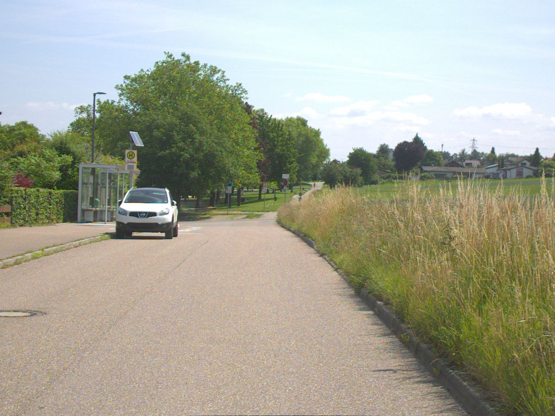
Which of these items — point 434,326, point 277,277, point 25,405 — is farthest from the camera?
point 277,277

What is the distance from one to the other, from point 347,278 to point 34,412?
486 inches

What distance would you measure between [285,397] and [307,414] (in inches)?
24.9

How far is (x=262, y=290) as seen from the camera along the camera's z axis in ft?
58.0

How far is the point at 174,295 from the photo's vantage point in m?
16.7

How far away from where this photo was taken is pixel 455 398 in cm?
871

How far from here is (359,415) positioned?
8092 millimetres

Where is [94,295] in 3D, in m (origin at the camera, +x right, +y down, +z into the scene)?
(-2.55, 1.21, 16.52)

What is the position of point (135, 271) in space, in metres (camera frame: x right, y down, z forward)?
(-2.51, 1.13, 21.05)

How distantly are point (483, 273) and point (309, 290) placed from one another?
785 centimetres

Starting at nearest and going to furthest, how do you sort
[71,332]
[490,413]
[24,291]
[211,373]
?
[490,413], [211,373], [71,332], [24,291]

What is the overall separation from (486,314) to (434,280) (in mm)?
2200

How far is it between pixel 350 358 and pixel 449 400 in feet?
7.42

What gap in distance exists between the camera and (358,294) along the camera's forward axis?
56.3ft

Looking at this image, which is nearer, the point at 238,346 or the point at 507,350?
the point at 507,350

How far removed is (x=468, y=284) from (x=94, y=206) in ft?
140

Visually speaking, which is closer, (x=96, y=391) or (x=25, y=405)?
(x=25, y=405)

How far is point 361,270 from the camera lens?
19166 mm

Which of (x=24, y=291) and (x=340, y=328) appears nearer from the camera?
(x=340, y=328)

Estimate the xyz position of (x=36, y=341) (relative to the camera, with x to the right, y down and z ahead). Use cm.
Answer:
(-236, 130, 1163)

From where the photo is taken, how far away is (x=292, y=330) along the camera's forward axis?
504 inches

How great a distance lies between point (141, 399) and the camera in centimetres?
864

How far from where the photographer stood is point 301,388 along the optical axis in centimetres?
911
